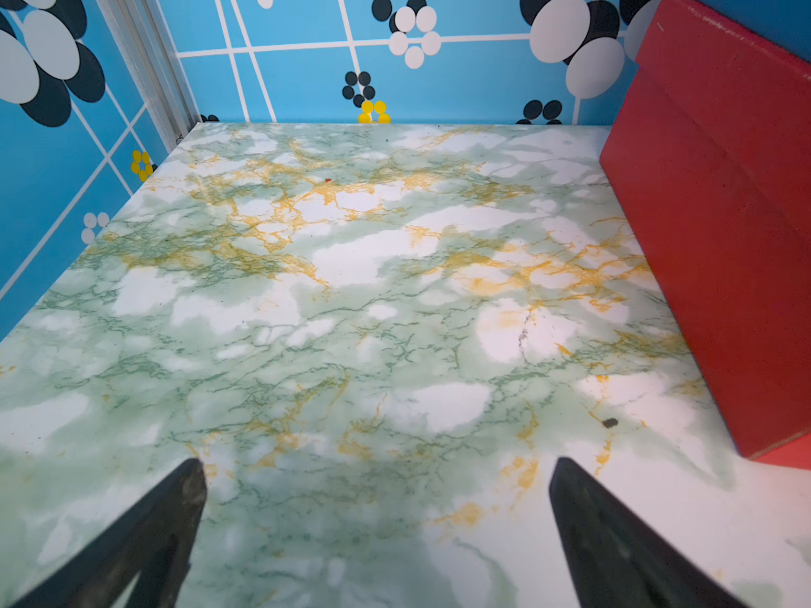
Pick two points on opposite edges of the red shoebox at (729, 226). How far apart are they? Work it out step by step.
Real span ≈ 19.7 cm
Endpoints: (729, 20), (729, 428)
Apparent span = 428 - 20 = 408 px
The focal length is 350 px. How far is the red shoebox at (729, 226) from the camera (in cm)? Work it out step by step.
Distance from the camera = focal length × real span / apparent span = 350 × 19.7 / 408 = 16.9 cm
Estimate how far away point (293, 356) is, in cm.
20.4
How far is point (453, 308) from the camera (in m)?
0.222
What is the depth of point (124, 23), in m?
0.357
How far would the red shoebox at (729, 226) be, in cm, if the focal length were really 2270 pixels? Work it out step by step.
Distance from the camera = focal length × real span / apparent span = 2270 × 19.7 / 408 = 109.6 cm
